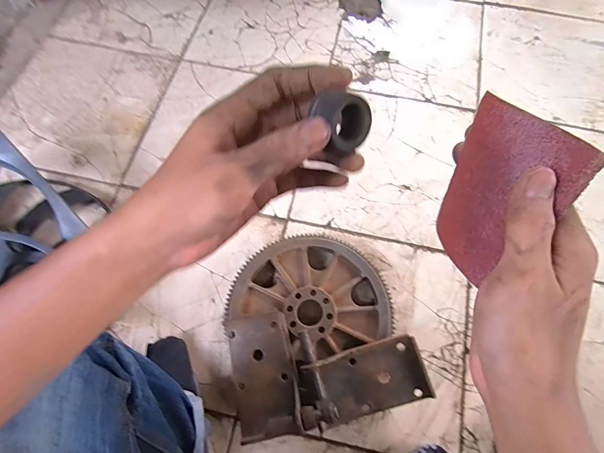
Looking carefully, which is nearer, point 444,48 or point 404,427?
point 404,427

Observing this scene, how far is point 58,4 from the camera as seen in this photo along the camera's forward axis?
1.050m

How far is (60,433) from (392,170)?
762mm

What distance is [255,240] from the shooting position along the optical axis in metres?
0.771

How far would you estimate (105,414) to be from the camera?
0.285 metres

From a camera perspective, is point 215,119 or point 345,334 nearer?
point 215,119

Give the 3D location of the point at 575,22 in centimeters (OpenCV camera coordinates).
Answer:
(77.2, -57.8, 99.1)

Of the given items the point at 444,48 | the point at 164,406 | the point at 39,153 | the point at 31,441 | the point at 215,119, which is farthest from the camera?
the point at 444,48

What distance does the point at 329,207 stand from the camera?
79.2cm

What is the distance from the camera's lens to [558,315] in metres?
0.156

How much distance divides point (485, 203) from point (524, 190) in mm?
35

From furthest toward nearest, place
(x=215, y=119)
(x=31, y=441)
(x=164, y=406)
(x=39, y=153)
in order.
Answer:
(x=39, y=153) > (x=164, y=406) > (x=31, y=441) > (x=215, y=119)

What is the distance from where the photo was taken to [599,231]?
2.502 feet

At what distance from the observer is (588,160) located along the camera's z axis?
0.552 ft

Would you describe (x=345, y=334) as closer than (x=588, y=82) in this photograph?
Yes

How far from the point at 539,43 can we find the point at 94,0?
1292mm

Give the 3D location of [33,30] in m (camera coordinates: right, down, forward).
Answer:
(-0.766, -0.559, 1.000)

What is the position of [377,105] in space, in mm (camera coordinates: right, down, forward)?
(194, -313, 904)

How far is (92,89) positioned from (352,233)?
0.785m

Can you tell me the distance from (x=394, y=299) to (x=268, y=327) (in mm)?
269

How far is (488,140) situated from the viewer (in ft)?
0.654

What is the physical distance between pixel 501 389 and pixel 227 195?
0.164 meters

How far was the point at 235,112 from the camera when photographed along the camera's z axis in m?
0.191
